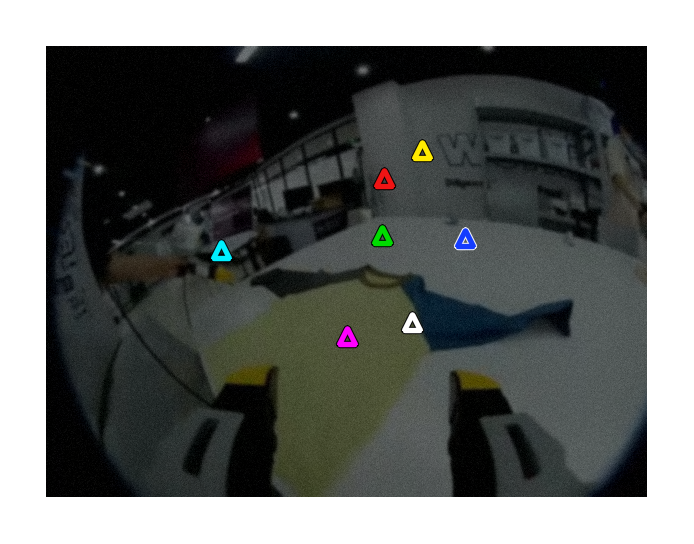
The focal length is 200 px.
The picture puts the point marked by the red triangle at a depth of 2484 mm.
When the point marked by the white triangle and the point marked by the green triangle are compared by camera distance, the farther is the point marked by the green triangle.
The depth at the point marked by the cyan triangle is 681 mm.
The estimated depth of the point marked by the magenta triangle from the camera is 318 mm.
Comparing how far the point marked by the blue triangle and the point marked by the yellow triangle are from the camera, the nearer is the point marked by the blue triangle.
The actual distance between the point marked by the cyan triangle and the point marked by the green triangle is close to 695 mm.
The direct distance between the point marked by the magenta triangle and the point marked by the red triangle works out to 2672 mm.
